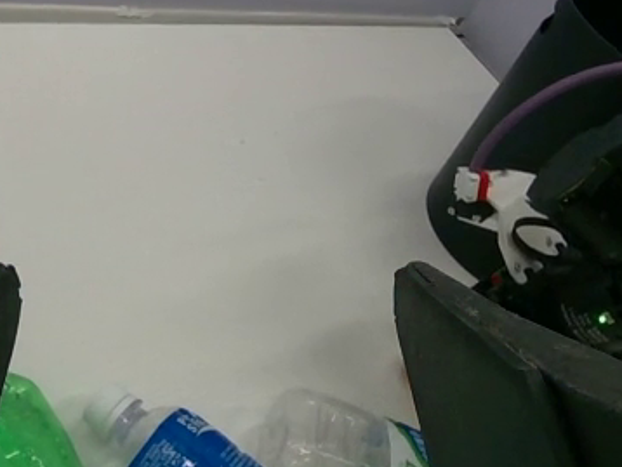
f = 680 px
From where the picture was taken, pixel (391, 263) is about 64.0 centimetres away.
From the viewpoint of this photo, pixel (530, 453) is 8.8 centimetres away.
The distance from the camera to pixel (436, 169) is 76.8 centimetres.
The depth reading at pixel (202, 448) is 39.2 centimetres.
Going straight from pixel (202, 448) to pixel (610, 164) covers 26.6 centimetres.
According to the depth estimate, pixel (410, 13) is 99.4 centimetres from the camera.
